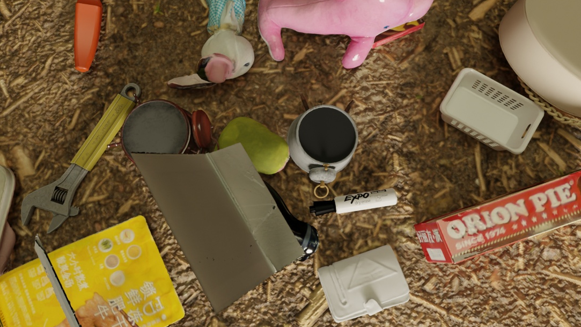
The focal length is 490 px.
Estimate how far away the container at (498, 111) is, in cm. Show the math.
Edges: (449, 89), (532, 135)
True size across the view: about 14.0 cm
Size in pixels = sqrt((532 - 449)^2 + (135 - 89)^2) = 95 px
Distance = focal length * true size / size in pixels = 490 * 14.0 / 95 = 72.2 cm
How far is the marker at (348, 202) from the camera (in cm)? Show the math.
Edges: (310, 210), (396, 195)
True size across the view: about 12.9 cm
Size in pixels = sqrt((396 - 310)^2 + (210 - 195)^2) = 87 px
Distance = focal length * true size / size in pixels = 490 * 12.9 / 87 = 72.7 cm
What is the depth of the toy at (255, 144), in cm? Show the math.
Edges: (224, 128), (286, 163)
True size across the view: about 10.6 cm
Size in pixels = sqrt((286 - 224)^2 + (163 - 128)^2) = 71 px
Distance = focal length * true size / size in pixels = 490 * 10.6 / 71 = 73.2 cm
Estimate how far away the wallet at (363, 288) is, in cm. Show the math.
Edges: (326, 298), (402, 272)
True size across the view: about 11.4 cm
Size in pixels = sqrt((402 - 326)^2 + (298 - 272)^2) = 80 px
Distance = focal length * true size / size in pixels = 490 * 11.4 / 80 = 69.8 cm
